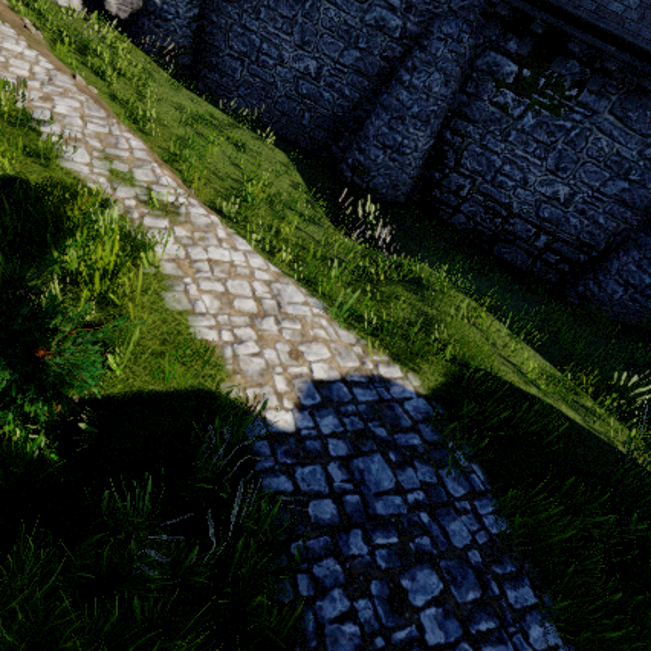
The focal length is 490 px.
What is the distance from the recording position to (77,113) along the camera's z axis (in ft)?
25.2

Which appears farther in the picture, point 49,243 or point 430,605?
point 49,243

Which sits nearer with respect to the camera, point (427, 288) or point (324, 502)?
point (324, 502)

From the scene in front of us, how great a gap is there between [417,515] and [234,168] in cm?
880

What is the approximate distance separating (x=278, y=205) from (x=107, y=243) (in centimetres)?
619

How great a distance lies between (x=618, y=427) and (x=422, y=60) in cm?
1020

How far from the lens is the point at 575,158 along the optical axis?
558 inches

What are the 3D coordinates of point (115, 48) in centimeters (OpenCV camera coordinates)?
(-597, -788, 1272)

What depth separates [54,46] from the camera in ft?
34.3

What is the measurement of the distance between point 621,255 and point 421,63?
25.3 feet

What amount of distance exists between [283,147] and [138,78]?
4.94 m

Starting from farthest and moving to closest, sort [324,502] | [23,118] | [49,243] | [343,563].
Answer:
[23,118]
[49,243]
[324,502]
[343,563]

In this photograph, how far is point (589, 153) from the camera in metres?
14.0

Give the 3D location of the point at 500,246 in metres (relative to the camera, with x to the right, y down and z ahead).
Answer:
(5.53, -2.61, 16.31)

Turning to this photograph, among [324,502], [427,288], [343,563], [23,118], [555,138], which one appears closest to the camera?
[343,563]

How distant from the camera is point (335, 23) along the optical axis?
14.0 m

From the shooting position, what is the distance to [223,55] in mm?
15465

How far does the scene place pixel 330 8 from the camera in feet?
45.1

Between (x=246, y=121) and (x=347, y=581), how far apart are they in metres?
14.0

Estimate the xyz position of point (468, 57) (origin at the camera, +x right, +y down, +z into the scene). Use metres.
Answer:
(3.84, -7.36, 13.29)

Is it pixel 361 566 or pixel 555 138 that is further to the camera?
pixel 555 138

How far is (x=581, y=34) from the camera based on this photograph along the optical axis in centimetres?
1218

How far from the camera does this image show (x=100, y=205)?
6059mm
